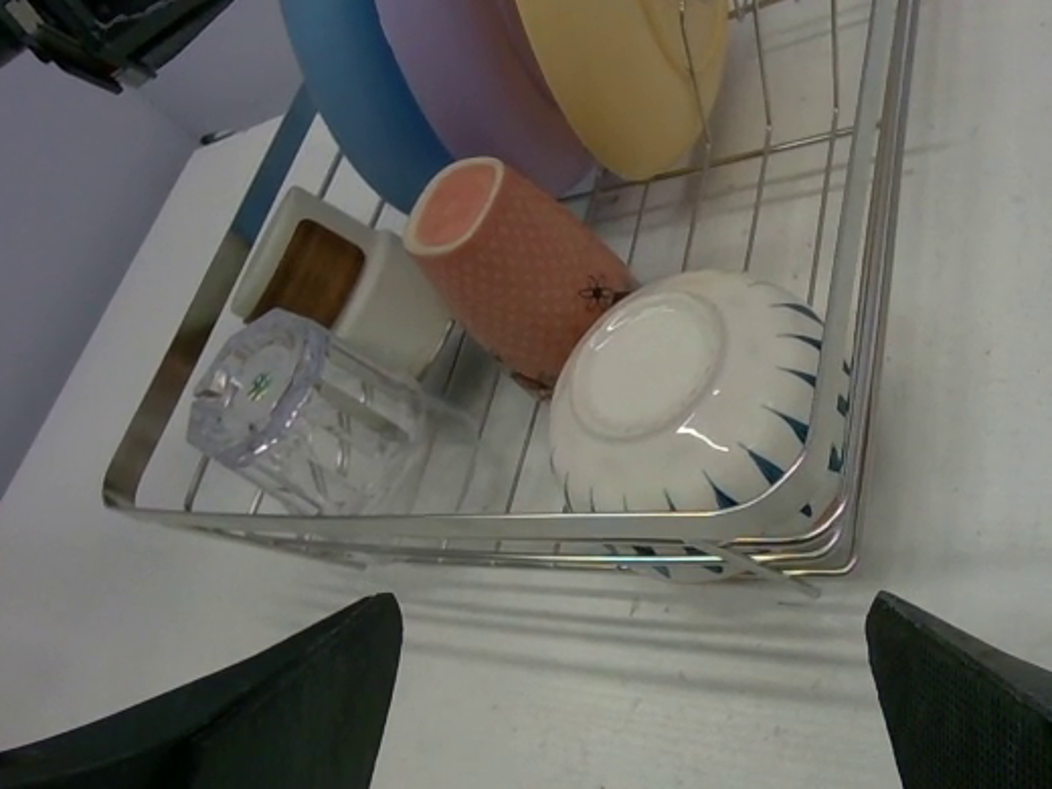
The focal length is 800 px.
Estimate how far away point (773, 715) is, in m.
0.265
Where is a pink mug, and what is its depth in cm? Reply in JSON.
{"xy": [522, 274], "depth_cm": 28.0}
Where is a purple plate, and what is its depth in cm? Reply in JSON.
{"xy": [478, 85], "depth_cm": 30.4}
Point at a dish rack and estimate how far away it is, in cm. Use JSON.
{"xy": [777, 199], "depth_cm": 36.6}
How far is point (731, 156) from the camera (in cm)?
38.8
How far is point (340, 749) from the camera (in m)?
0.118
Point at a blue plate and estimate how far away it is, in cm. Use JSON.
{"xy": [357, 85], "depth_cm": 31.2}
